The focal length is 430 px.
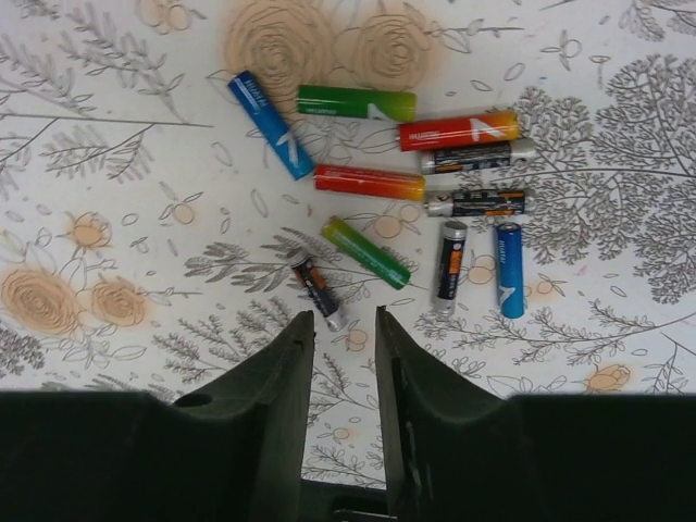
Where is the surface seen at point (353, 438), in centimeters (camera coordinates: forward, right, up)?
(24.5, 0.3, -10.0)

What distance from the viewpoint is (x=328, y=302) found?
7.60 inches

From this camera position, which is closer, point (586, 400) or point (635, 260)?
point (586, 400)

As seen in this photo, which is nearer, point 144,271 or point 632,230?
point 632,230

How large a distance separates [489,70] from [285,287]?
12.4 cm

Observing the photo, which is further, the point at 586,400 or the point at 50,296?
the point at 50,296

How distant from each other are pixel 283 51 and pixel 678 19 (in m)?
0.135

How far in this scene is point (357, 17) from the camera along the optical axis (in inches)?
5.83

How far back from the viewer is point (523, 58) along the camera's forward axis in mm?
150

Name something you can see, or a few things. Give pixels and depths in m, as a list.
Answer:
- batteries (370, 182): 0.165 m

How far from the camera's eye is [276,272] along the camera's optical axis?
0.198 metres

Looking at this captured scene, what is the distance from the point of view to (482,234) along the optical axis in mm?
182

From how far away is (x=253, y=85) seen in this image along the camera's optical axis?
153 mm

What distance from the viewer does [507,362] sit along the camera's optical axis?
0.213m

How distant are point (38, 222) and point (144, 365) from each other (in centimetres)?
8.8

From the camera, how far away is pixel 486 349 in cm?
21.0

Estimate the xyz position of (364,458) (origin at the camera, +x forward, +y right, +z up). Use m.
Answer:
(0.252, 0.010, -0.114)

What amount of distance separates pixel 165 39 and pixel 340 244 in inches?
3.95
